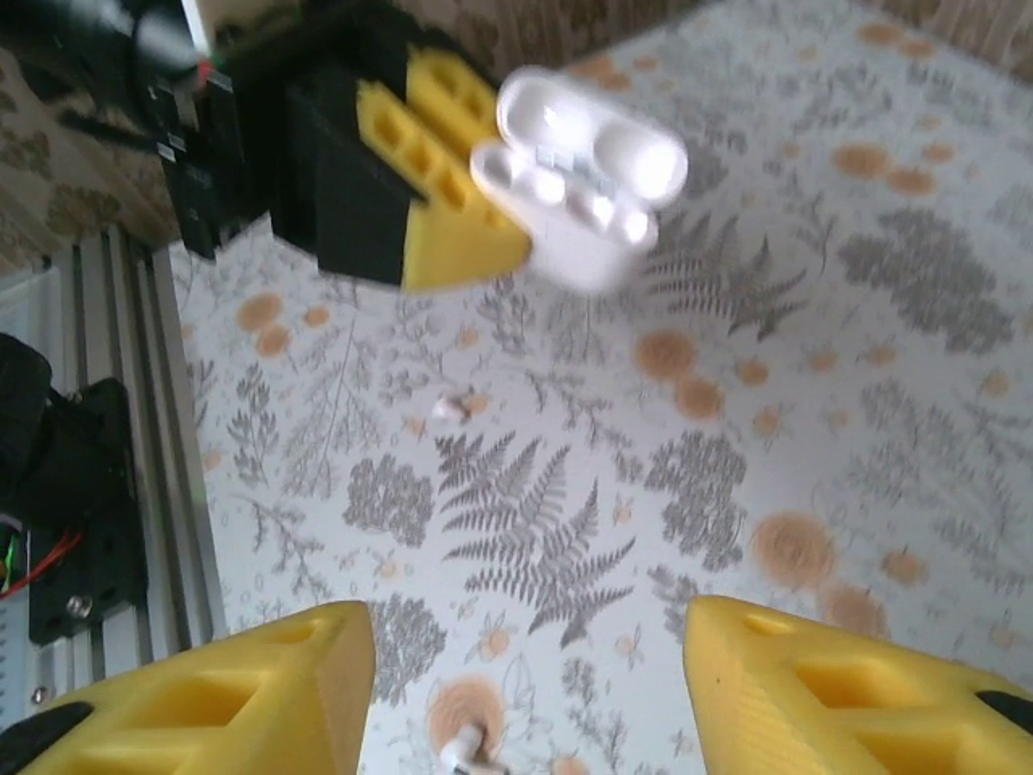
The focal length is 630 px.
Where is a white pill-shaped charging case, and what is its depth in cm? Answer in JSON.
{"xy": [583, 170], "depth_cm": 18.9}
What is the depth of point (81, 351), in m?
0.538
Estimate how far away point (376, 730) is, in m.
0.327
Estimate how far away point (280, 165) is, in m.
0.188
